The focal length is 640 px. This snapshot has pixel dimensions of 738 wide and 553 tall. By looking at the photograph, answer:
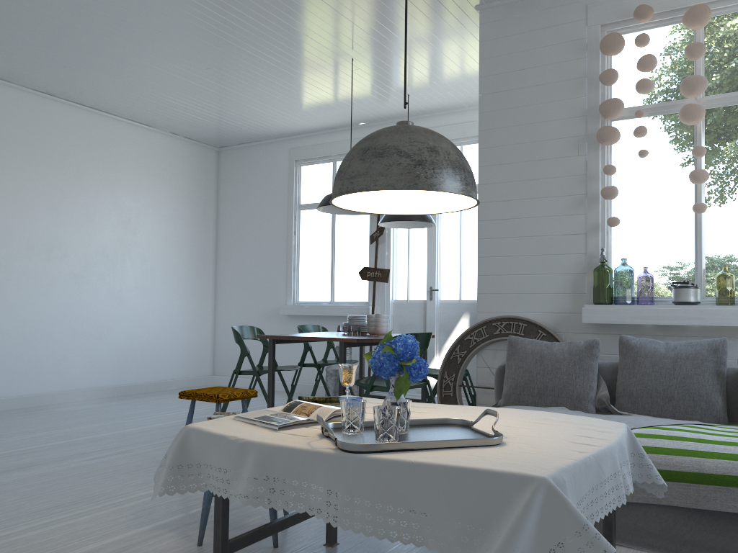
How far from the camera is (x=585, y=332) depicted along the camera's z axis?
473cm

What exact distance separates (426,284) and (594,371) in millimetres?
4088

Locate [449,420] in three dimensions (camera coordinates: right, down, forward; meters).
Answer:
(0.31, 0.52, 2.48)

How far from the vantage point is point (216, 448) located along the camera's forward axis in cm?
227

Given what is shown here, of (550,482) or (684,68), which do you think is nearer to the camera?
(550,482)

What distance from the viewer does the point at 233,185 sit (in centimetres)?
979

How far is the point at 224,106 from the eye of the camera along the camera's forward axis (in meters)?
7.92

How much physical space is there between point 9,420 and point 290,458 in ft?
18.4

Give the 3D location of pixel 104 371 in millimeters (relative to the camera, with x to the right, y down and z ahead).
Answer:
(-3398, 1079, 8221)

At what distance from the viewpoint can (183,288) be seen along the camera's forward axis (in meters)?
9.36

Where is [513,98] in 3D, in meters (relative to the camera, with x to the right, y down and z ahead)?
(1.15, -1.51, 5.09)

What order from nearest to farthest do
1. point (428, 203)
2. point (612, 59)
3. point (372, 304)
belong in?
1. point (428, 203)
2. point (612, 59)
3. point (372, 304)

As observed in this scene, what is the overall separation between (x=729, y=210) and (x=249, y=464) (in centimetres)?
376

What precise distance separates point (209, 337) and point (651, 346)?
7.14m

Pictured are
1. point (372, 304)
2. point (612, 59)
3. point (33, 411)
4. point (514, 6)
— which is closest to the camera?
point (612, 59)

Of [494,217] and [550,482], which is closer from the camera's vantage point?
[550,482]

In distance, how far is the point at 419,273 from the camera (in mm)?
8152

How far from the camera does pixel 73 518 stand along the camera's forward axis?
11.5 feet

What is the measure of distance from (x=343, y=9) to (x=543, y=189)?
7.36 feet

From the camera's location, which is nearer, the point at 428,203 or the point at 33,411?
the point at 428,203

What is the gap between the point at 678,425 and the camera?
11.5ft

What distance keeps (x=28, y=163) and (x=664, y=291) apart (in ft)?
22.4

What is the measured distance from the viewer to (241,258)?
9.66 m
